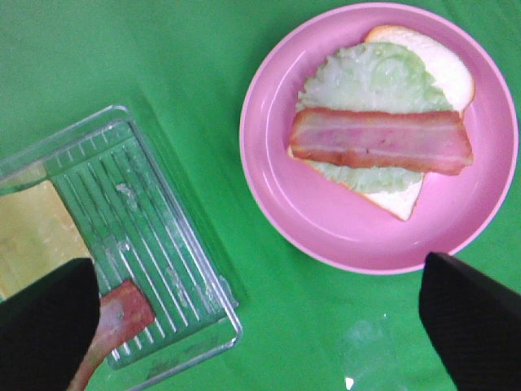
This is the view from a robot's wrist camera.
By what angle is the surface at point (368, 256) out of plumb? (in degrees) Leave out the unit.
31
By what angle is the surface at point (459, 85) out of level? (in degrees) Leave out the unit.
2
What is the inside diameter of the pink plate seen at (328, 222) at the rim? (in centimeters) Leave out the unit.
19.9
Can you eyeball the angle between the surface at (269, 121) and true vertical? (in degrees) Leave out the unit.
63
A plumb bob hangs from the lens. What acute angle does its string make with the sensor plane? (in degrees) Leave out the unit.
86
